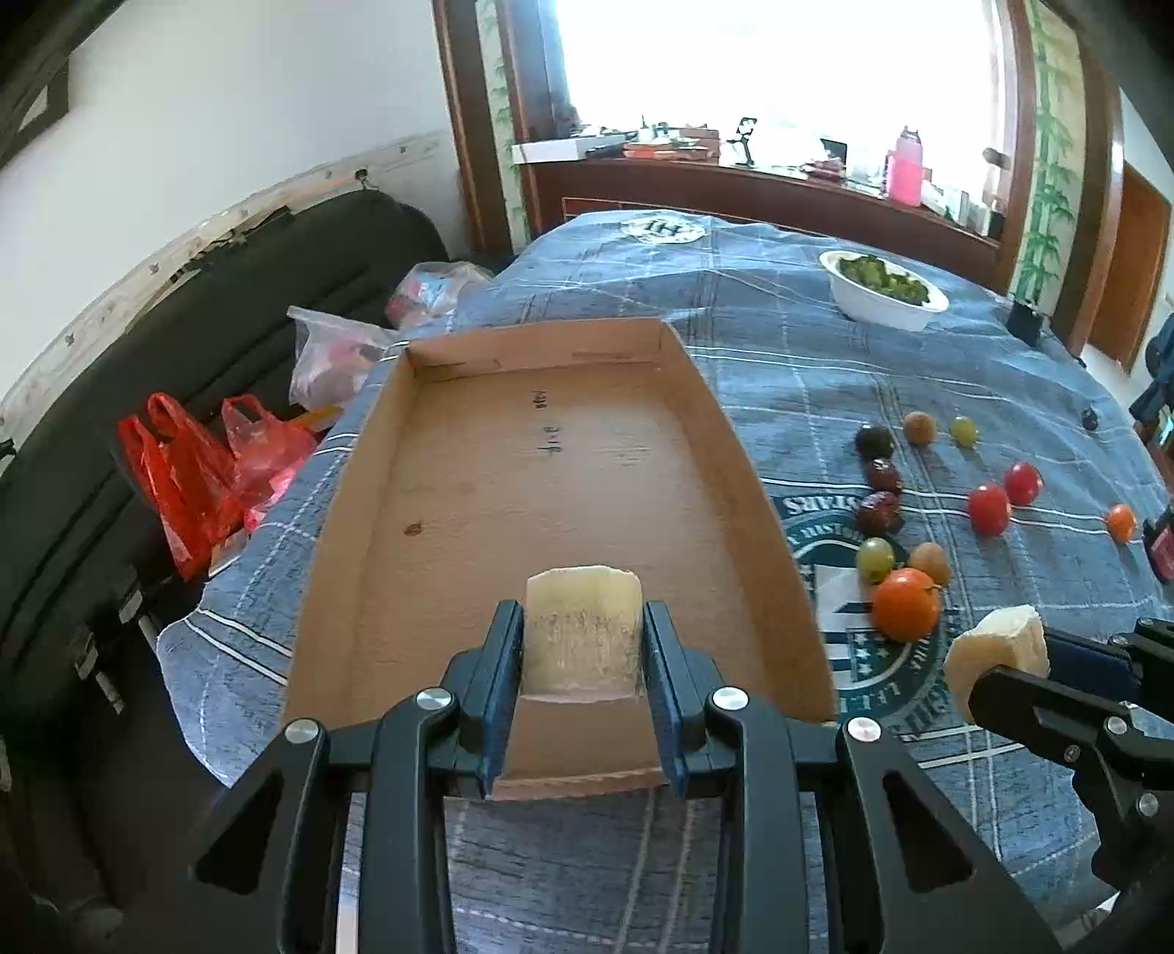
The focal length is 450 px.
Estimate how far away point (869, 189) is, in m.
0.614
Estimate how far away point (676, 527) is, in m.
0.225
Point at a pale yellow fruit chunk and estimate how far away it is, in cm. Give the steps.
Pixel: (584, 632)
Edges: (524, 632), (640, 636)
Apparent span = sqrt((640 - 524)**2 + (636 - 632)**2) = 116 px
Real span ~ 2.8 cm
Distance from the camera = focal length * real span / apparent span = 450 * 2.8 / 116 = 10.9 cm
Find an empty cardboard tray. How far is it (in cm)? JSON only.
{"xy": [514, 470], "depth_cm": 25.8}
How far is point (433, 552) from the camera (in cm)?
22.0
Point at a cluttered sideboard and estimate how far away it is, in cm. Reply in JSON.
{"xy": [734, 158], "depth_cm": 73.6}
